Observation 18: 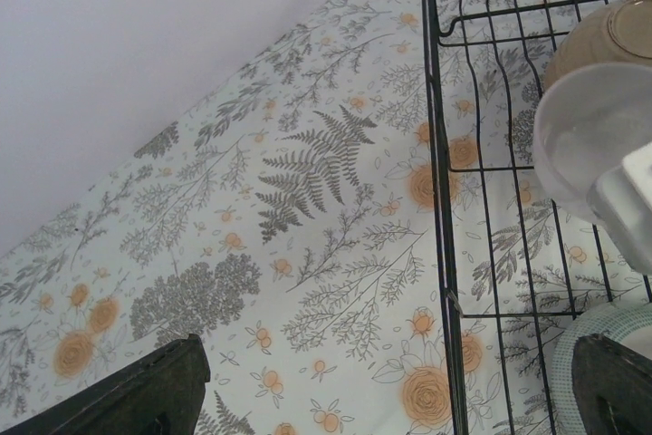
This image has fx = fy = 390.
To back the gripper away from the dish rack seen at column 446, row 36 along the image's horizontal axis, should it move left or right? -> left
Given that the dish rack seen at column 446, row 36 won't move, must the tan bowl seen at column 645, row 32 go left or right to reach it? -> left
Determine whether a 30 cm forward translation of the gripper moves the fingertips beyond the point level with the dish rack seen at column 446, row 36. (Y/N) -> N.
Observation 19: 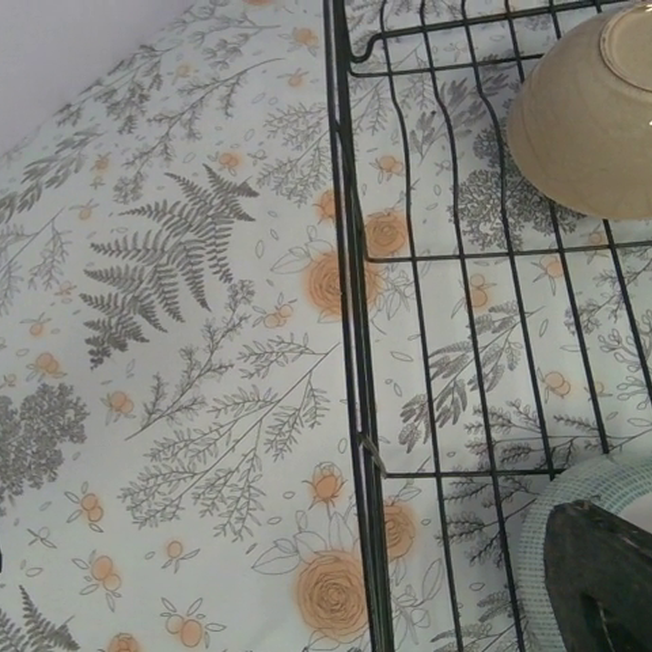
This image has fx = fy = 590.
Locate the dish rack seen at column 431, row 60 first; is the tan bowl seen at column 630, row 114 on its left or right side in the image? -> right
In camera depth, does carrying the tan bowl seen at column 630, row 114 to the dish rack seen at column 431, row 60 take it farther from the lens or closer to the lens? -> farther
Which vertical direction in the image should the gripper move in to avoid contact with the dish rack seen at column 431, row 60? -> down
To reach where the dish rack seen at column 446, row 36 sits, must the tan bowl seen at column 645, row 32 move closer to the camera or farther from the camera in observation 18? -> farther
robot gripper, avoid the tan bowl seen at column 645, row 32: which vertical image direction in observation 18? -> down
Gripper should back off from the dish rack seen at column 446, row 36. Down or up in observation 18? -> down
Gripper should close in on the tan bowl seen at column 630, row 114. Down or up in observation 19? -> up
